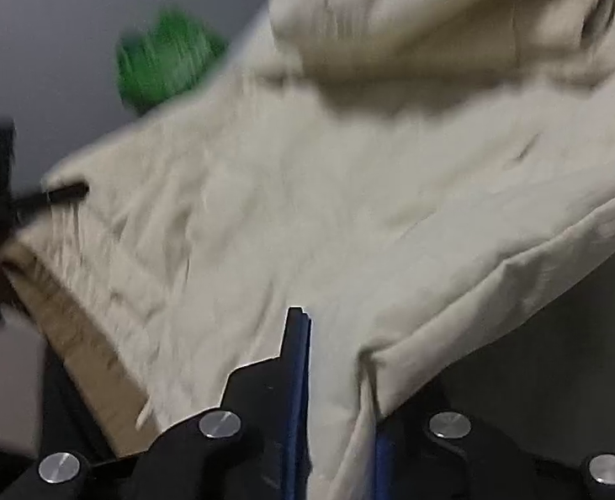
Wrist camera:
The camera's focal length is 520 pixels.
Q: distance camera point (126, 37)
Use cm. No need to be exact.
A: 153 centimeters
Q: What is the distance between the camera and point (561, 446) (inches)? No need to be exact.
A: 8 inches
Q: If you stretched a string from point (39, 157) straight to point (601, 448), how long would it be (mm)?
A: 1713 millimeters
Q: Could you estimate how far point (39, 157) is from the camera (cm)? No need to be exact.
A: 152 centimeters
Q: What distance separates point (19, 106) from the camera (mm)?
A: 1440 millimeters
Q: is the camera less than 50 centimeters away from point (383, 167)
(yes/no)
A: Yes
